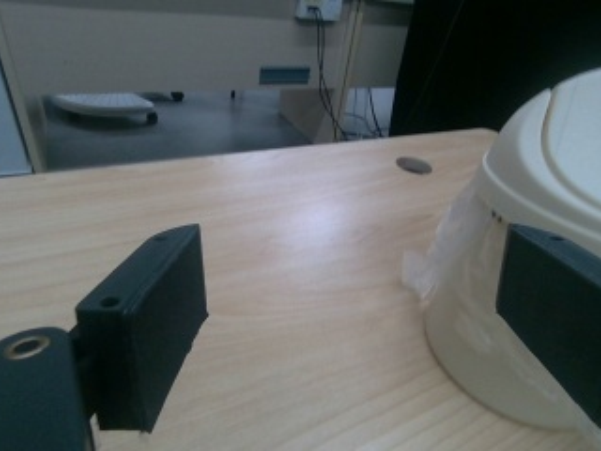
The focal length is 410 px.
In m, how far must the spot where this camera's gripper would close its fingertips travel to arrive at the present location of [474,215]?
0.144

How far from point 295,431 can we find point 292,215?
220mm

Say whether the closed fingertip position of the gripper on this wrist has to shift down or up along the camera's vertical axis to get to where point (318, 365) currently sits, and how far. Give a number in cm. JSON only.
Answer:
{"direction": "down", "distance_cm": 8.5}

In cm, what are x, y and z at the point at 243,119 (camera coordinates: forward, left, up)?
(218.0, 30.4, 56.5)

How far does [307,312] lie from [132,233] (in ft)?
0.556

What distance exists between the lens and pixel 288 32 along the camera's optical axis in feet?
4.954

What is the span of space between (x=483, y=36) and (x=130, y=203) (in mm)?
1314

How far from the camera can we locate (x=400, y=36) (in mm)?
1720

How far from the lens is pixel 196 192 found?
0.424 metres

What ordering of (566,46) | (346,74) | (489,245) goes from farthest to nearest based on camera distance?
(346,74), (566,46), (489,245)

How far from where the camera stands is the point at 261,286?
323 millimetres

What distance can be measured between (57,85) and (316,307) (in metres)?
1.353

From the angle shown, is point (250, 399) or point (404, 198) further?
point (404, 198)

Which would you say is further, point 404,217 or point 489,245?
point 404,217

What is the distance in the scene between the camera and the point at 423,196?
1.571ft

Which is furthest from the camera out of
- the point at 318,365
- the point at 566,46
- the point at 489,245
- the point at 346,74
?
the point at 346,74

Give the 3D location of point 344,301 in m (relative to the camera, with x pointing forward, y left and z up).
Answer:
(0.321, -0.035, -0.060)

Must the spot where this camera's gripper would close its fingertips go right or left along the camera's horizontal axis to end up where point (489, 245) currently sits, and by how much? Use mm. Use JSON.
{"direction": "right", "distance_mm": 88}

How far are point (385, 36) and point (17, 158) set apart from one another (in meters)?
1.445

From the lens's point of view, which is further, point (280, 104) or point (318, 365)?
point (280, 104)

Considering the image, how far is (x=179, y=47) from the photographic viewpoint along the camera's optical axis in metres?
1.382

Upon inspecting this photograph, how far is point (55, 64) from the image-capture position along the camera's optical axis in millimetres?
1262

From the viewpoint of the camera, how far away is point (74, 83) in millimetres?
1311

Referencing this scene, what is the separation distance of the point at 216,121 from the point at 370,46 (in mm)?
869

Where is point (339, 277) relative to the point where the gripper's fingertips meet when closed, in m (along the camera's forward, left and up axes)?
(0.230, -0.020, -0.036)

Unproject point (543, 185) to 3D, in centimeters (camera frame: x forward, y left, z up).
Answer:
(18.7, -11.4, 1.9)

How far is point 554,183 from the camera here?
185 mm
